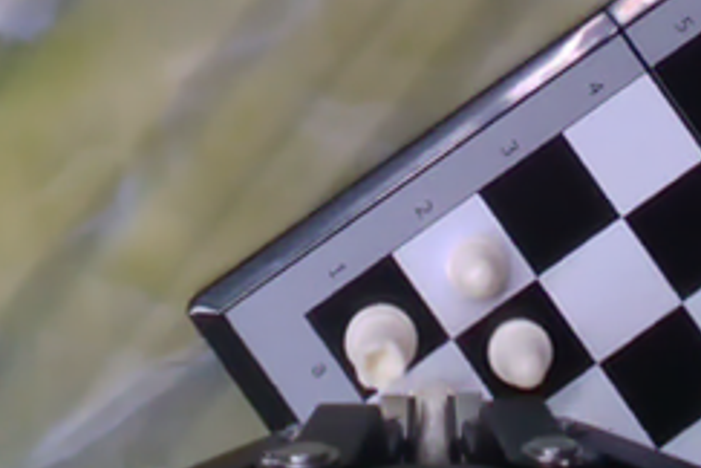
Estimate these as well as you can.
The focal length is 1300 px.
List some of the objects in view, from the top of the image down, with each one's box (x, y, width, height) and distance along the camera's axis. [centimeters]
- white chess piece: [447, 234, 64, 66], 27.6 cm
- white chess piece: [343, 303, 75, 90], 27.4 cm
- white chess piece: [488, 318, 66, 72], 27.4 cm

